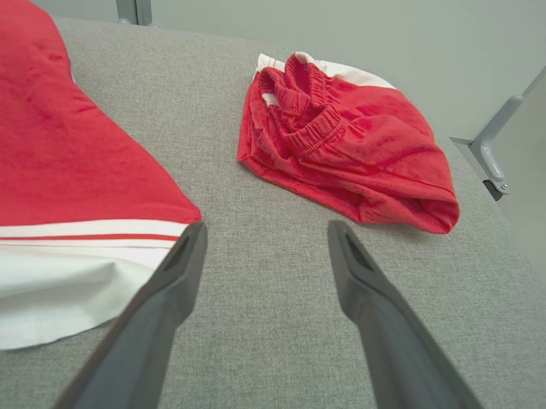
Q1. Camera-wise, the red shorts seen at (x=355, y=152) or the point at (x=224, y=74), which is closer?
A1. the red shorts seen at (x=355, y=152)

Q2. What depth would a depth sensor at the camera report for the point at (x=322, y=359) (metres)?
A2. 0.170 m

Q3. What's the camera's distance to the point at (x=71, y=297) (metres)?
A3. 0.153 m

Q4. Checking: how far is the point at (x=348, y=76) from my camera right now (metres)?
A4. 0.295 m

